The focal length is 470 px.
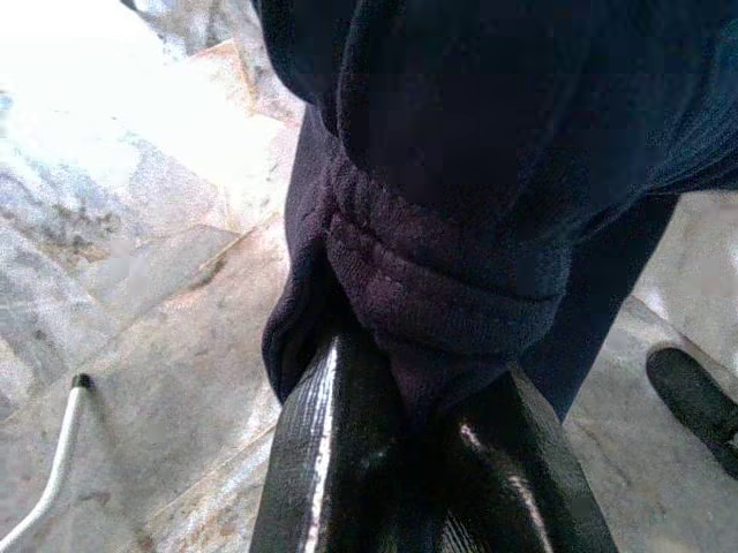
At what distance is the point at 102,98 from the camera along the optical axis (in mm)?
1018

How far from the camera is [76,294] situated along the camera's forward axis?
0.895 meters

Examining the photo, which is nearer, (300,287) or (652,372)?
(300,287)

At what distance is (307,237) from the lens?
2.86 inches

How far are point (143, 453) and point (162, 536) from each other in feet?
0.442

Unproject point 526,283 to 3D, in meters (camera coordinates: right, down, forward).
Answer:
(0.020, 0.001, 0.060)

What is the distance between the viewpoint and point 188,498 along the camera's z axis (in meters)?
0.756

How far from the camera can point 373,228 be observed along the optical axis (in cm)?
6.4

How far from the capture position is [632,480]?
63.4 cm

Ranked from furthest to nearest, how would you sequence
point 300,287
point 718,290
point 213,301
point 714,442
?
point 213,301 → point 718,290 → point 714,442 → point 300,287

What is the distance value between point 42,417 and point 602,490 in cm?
94.1

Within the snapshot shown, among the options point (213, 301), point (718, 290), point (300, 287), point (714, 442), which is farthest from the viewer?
point (213, 301)

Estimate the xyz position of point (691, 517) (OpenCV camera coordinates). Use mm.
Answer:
(419, 319, 611)

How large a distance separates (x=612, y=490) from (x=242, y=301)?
2.091ft

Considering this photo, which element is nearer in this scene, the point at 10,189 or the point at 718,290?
the point at 718,290

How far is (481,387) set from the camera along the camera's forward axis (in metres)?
0.061

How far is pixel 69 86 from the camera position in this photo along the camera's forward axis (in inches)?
41.32

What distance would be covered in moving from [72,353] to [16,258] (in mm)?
260

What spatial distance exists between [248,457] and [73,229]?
1.934 ft

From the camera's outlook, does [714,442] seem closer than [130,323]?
Yes

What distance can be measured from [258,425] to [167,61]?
2.602 ft

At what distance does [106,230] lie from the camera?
0.919 metres

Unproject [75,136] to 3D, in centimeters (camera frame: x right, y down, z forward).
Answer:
(-64.3, -30.1, 100.5)
